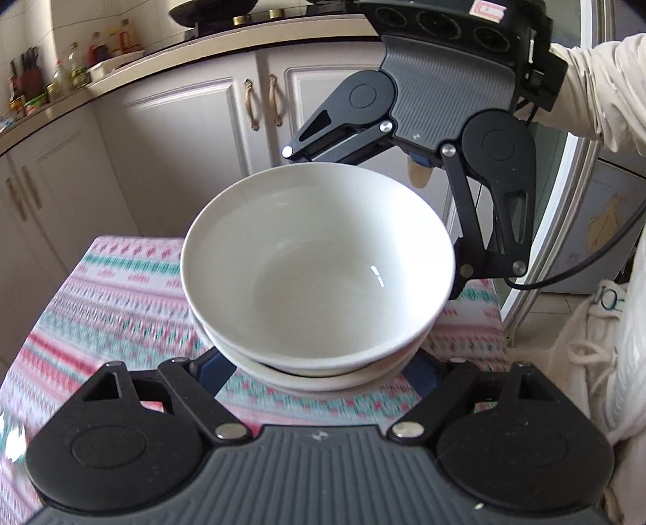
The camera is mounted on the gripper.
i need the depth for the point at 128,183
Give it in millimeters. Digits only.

920

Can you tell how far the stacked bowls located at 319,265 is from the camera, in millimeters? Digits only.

160

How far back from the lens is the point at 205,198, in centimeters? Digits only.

91.8

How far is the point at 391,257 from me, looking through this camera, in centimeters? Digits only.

14.9

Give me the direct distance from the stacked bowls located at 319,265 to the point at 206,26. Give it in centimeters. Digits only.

94.9

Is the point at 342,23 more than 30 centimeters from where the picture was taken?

yes

